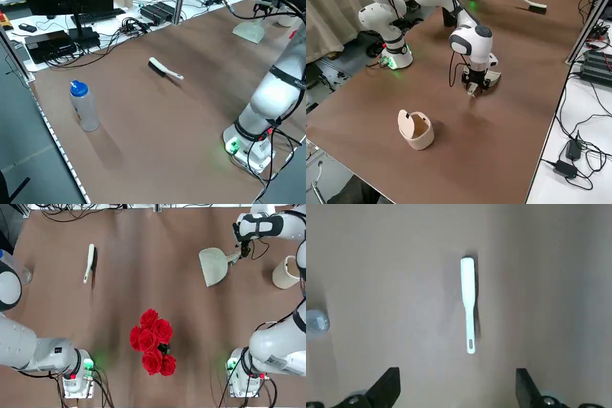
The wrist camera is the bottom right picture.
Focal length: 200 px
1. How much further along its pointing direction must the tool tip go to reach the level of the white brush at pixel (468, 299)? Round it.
17 in in the pointing direction.
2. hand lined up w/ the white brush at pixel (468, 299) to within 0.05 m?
yep
